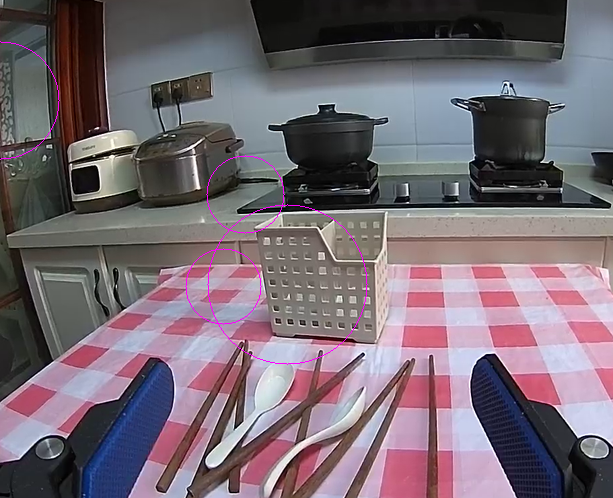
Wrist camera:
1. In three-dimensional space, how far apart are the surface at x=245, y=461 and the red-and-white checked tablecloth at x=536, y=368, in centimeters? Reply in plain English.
The vector from the surface at x=245, y=461 to the red-and-white checked tablecloth at x=536, y=368 has a length of 31.7 centimeters.
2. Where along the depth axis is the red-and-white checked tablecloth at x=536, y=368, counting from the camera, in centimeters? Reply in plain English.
The red-and-white checked tablecloth at x=536, y=368 appears at a camera distance of 39.2 centimeters.
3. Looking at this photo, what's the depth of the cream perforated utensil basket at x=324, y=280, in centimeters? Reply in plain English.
The depth of the cream perforated utensil basket at x=324, y=280 is 49.0 centimeters.
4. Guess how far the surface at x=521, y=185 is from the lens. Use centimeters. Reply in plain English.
The surface at x=521, y=185 has a depth from the camera of 86.2 centimeters.
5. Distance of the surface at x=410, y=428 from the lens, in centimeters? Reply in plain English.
The camera is separated from the surface at x=410, y=428 by 34.1 centimeters.
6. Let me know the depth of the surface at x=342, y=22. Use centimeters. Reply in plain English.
In camera coordinates, the surface at x=342, y=22 has a depth of 105.5 centimeters.
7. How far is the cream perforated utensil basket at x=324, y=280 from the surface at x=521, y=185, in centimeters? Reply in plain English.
In the real scene, the cream perforated utensil basket at x=324, y=280 and the surface at x=521, y=185 are separated by 62.9 centimeters, point to point.
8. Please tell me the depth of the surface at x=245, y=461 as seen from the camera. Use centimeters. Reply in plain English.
The distance between the lens and the surface at x=245, y=461 is 31.8 centimeters.
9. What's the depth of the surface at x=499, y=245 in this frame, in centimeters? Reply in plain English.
Along the camera's viewing axis, the surface at x=499, y=245 is 70.1 centimeters out.
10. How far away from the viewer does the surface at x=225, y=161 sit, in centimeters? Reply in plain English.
From where the picture was taken, the surface at x=225, y=161 is about 118.7 centimeters away.
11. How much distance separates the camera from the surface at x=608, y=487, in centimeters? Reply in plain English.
The camera sees the surface at x=608, y=487 at a depth of 5.6 centimeters.
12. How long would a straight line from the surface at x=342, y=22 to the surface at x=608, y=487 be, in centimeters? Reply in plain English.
The surface at x=608, y=487 lies at a distance from the surface at x=342, y=22 of about 121.6 centimeters.
